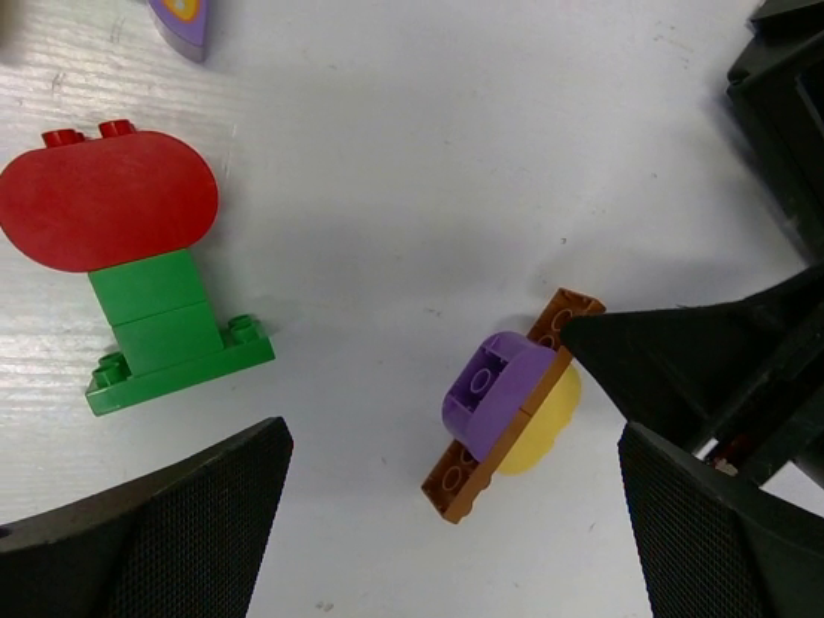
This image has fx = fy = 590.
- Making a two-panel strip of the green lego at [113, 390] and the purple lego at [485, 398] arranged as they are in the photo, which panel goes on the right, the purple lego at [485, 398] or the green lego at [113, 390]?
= the purple lego
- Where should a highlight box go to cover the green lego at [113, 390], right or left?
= left
